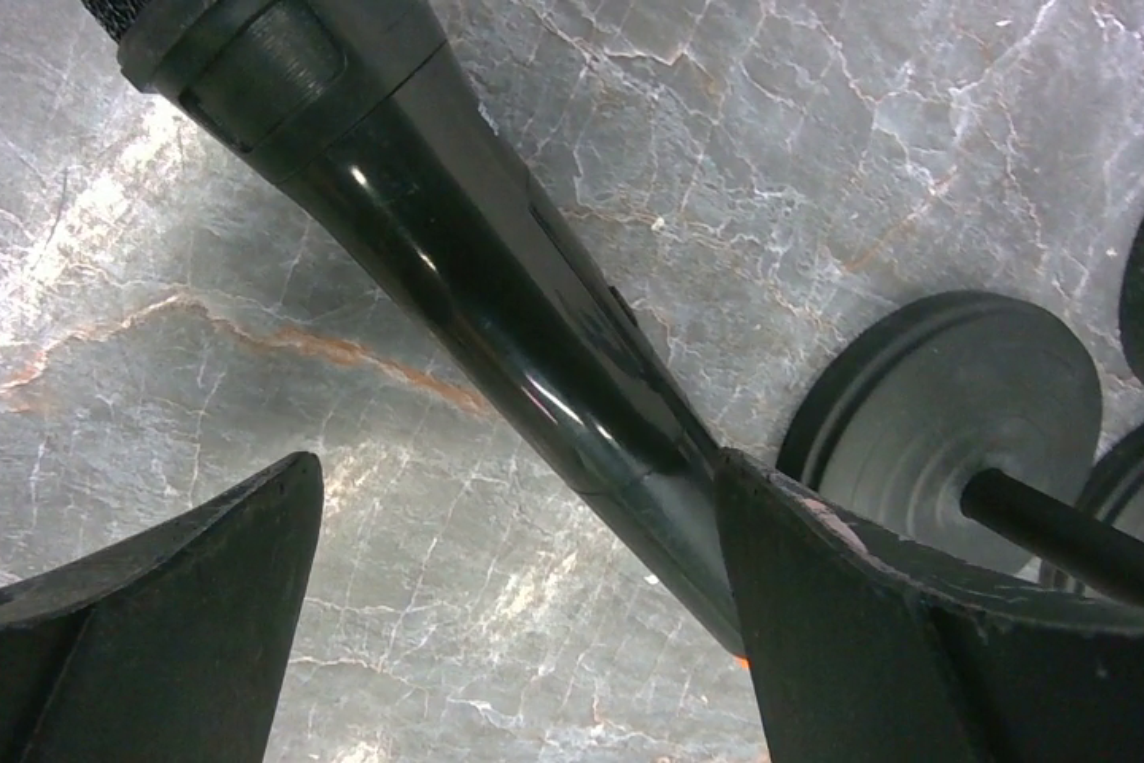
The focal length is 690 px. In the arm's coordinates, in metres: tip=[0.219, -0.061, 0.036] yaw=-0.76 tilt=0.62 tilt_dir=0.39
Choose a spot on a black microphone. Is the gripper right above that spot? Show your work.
Black microphone: pixel (318, 83)
Going straight down, the gripper lands at: (484, 422)
Error right in the image ≈ -0.034 m
Error up in the image ≈ 0.075 m
Image right, in the arm's axes = (cos(yaw), sin(yaw)) = (cos(-0.76), sin(-0.76)) = (0.725, -0.689)
Image up, in the arm's axes = (-sin(yaw), cos(yaw)) = (0.689, 0.725)
Move = error right × image right + error up × image up = -0.034 × (0.725, -0.689) + 0.075 × (0.689, 0.725) = (0.027, 0.078) m
Target = tip + move = (0.219, -0.061) + (0.027, 0.078) = (0.246, 0.017) m
Length of the move = √(0.027² + 0.078²) = 0.083 m
Lined up (within 0.02 m)? 0.083 ≥ 0.02, so no
